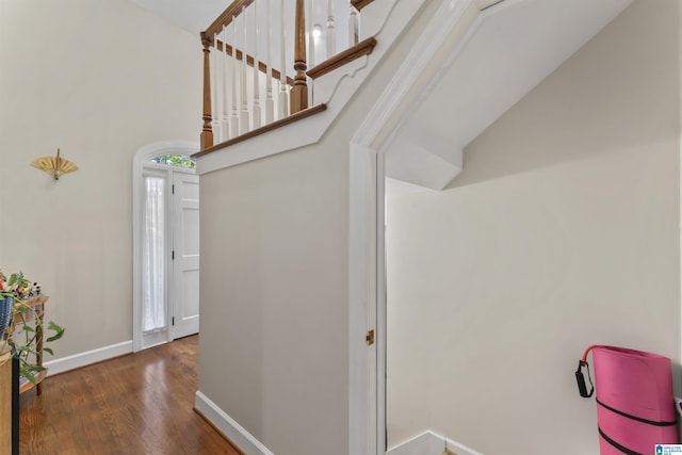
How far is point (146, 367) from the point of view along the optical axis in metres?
3.03

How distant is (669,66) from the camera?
1.31 meters

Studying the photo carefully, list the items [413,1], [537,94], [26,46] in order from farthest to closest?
1. [26,46]
2. [537,94]
3. [413,1]

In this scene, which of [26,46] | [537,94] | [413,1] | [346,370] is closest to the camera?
[413,1]

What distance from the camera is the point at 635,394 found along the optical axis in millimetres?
1285

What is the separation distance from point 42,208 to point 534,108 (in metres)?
3.81

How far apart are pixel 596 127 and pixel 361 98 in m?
1.13

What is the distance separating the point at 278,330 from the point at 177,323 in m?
2.73

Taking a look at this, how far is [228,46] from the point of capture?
7.89 ft

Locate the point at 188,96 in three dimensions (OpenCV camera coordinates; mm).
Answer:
(-1771, -1518, 3719)

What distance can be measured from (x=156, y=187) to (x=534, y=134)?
145 inches

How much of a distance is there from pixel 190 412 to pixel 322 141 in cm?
214

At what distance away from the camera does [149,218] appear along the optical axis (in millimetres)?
3607

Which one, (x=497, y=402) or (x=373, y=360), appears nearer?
(x=373, y=360)

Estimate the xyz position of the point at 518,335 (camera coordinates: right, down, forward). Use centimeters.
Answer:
(96, 58, 174)

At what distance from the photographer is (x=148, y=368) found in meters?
3.01

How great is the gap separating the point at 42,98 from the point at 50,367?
7.71ft

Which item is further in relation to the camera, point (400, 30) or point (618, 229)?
point (618, 229)

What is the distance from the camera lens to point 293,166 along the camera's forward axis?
1.60 meters

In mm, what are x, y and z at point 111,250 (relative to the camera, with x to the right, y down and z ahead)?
(-2288, 234, 3199)

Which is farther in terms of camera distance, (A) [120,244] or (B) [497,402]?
(A) [120,244]

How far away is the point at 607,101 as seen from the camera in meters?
1.47

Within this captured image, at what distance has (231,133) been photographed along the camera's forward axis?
213cm
